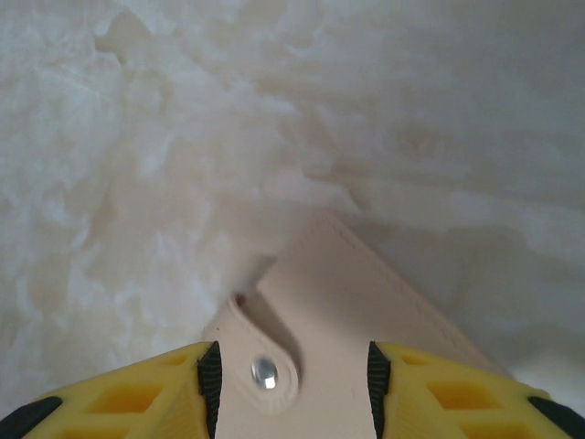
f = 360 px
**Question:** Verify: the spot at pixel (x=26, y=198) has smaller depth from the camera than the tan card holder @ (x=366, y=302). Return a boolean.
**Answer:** False

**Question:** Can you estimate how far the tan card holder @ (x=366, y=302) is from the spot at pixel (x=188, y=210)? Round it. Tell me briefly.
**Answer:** The distance is about 9 cm.

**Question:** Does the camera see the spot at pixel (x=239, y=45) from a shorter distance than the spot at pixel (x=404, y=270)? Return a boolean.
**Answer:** False

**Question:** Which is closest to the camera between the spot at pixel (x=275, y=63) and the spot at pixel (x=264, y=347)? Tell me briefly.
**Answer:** That would be the spot at pixel (x=264, y=347).

